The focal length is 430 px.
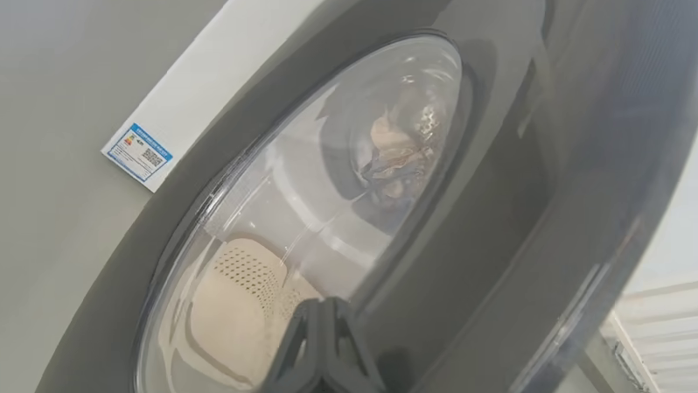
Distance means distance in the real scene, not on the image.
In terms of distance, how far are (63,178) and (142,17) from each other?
352 millimetres

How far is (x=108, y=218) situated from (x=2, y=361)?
23.5cm

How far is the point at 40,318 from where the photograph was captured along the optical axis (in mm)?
512

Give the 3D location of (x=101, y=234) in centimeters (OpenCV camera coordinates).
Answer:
(-36.5, 5.5, 61.0)

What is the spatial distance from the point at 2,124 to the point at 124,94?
190 mm

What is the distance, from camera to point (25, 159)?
0.575 meters

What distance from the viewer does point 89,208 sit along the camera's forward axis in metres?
0.613

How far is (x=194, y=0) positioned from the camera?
889mm

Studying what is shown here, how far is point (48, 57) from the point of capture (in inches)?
25.62

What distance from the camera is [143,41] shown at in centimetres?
77.5

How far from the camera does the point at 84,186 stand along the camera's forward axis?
2.033ft

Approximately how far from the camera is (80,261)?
57.6 cm

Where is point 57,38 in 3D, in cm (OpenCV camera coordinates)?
(-46.4, -25.3, 67.1)

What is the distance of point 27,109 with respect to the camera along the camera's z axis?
0.600 meters

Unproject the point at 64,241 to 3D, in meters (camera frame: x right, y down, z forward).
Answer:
(-0.395, 0.062, 0.570)
